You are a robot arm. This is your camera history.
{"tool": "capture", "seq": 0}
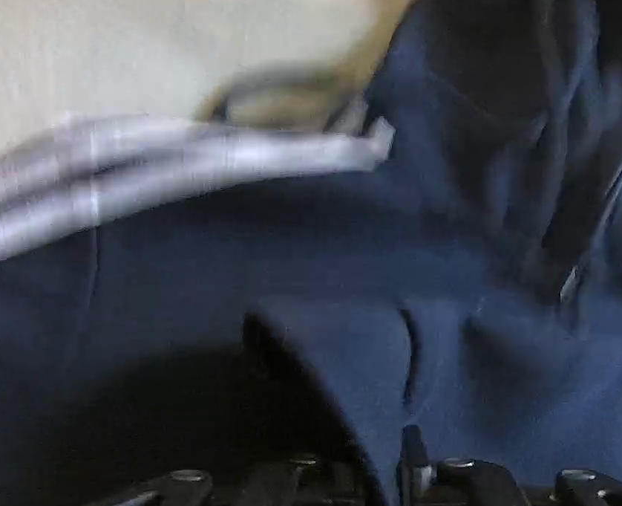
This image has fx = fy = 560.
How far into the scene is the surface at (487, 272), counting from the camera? 8.9 inches
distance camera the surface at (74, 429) 6.0 inches
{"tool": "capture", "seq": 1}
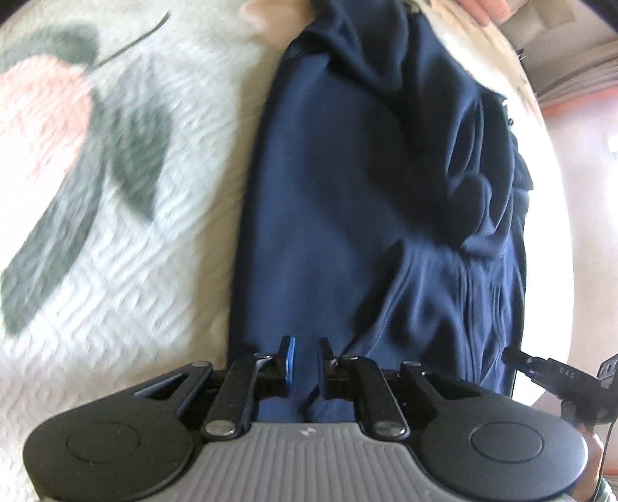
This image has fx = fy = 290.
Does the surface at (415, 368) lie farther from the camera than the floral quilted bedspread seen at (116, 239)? no
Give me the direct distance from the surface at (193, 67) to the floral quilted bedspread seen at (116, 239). 5.4 inches
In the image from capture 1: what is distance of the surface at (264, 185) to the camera 6.9 inches
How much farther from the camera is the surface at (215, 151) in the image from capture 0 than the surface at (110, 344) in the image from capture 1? 3.2 inches
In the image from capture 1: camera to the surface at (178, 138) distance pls 6.2 inches
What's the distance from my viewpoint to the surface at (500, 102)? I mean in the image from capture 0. 10.8 inches
